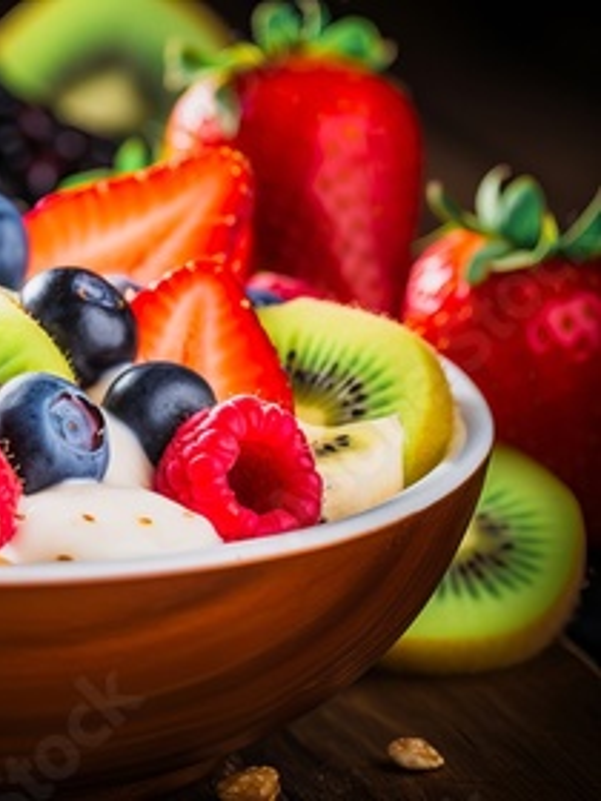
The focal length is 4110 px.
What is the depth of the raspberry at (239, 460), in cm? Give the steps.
Edges: (154, 483), (323, 483)
Physical size: about 2.3 cm
Size in the image = 323 - 154 = 169 px
Distance from the camera = focal length * physical size / size in the image = 4110 * 2.3 / 169 = 55.9 cm
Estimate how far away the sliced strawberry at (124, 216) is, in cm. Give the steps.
Edges: (26, 232), (254, 209)
Physical size: about 3.6 cm
Size in the image = sqrt((254 - 26)^2 + (232 - 209)^2) = 229 px
Distance from the camera = focal length * physical size / size in the image = 4110 * 3.6 / 229 = 64.6 cm
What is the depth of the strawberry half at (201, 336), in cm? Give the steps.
Edges: (135, 358), (279, 358)
Physical size: about 2.1 cm
Size in the image = 279 - 135 = 144 px
Distance from the camera = focal length * physical size / size in the image = 4110 * 2.1 / 144 = 59.9 cm
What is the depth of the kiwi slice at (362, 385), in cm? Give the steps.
Edges: (256, 311), (453, 435)
Physical size: about 3.5 cm
Size in the image = sqrt((453 - 256)^2 + (435 - 311)^2) = 233 px
Distance from the camera = focal length * physical size / size in the image = 4110 * 3.5 / 233 = 61.7 cm
